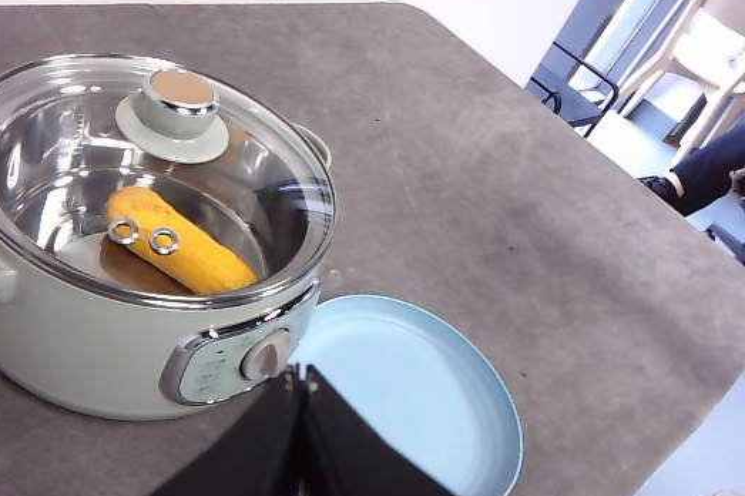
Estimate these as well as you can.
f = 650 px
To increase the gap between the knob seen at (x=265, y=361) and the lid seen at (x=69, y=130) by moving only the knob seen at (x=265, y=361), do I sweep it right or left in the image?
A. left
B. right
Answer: B. right
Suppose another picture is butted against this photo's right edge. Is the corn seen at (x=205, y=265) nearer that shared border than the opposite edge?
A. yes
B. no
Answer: B. no
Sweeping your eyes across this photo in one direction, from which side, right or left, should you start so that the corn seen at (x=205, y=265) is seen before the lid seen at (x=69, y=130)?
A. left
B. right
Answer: B. right
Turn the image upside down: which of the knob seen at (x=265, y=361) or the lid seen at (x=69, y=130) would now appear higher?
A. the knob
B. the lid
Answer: A. the knob
